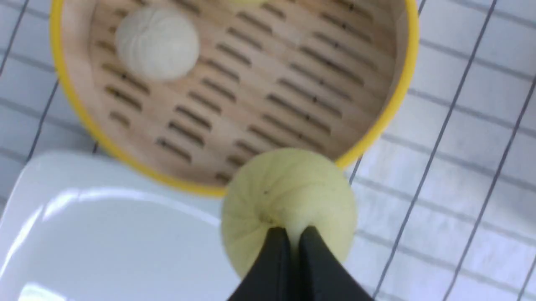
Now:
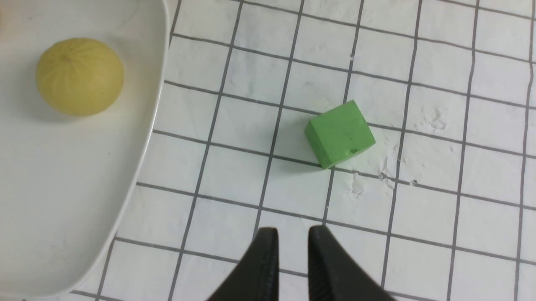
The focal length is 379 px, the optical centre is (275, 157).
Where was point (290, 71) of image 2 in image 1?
out of view
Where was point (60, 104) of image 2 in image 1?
out of view
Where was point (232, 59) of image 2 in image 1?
out of view
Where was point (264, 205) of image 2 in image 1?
out of view
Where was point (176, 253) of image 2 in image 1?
out of view
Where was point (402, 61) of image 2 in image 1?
out of view
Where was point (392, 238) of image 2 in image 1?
out of view
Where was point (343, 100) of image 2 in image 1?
out of view
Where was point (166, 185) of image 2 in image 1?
out of view
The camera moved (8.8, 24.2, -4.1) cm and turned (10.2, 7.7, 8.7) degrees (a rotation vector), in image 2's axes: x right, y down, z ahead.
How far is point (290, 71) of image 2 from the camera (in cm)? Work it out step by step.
Same point in image 1: out of view, so can't triangulate
Estimated depth: about 30.2 cm
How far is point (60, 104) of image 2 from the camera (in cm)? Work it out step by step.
Same point in image 1: out of view, so can't triangulate
Estimated depth: about 25.3 cm
